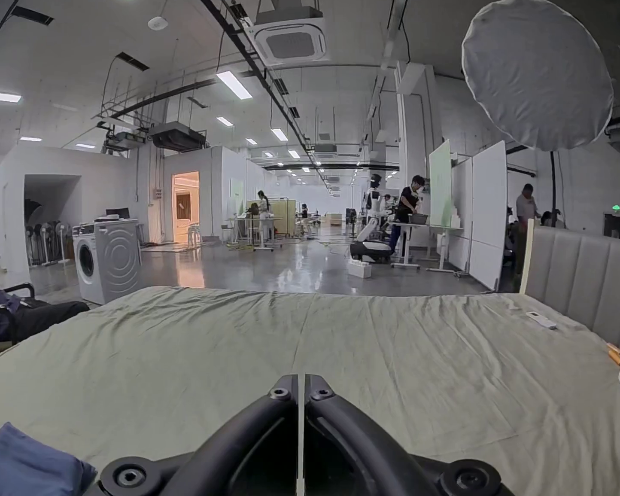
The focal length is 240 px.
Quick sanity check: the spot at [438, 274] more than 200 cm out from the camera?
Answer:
yes
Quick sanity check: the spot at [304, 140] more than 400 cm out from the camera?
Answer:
yes
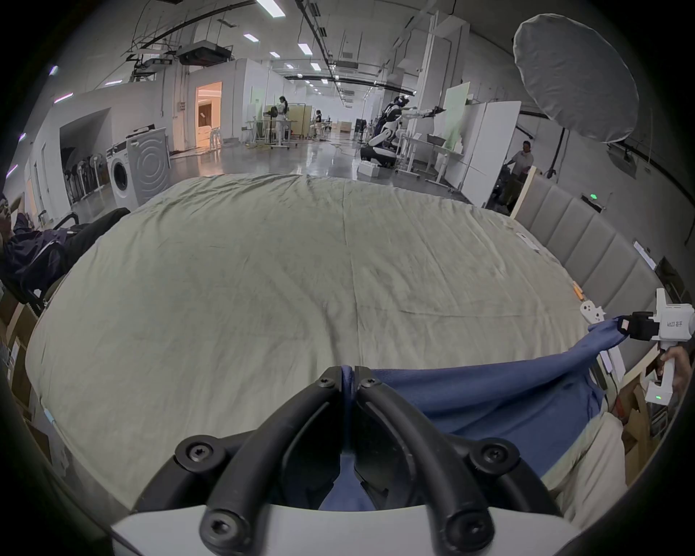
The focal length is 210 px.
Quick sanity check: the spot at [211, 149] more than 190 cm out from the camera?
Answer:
yes
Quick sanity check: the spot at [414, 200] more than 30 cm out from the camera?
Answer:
yes
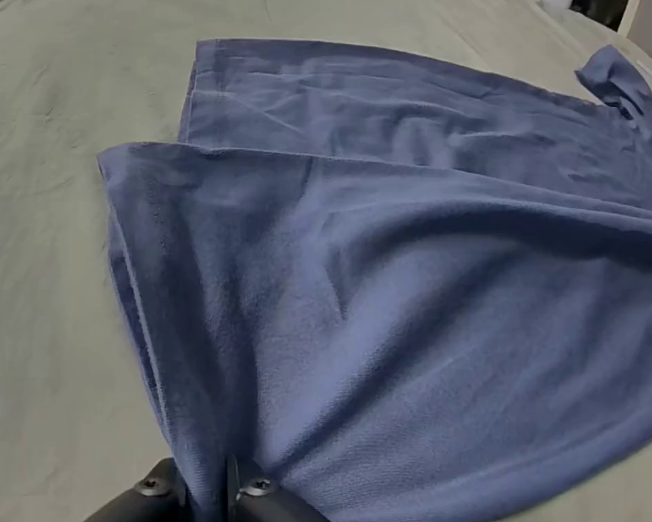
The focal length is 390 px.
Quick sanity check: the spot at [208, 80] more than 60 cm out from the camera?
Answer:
no
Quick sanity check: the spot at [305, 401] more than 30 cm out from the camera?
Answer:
no
